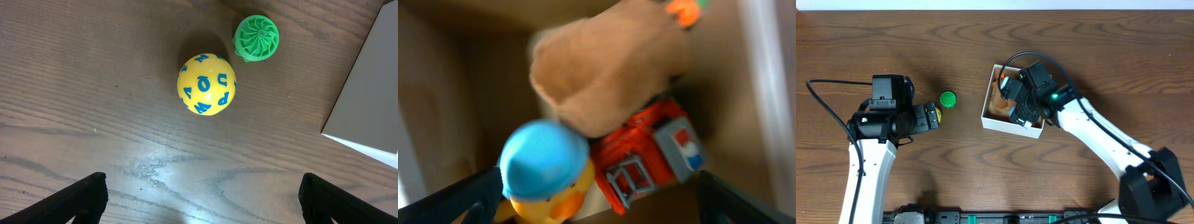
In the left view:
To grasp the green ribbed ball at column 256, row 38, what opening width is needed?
Roughly 5.2 centimeters.
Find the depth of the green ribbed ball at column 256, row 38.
Depth: 22.6 centimeters.
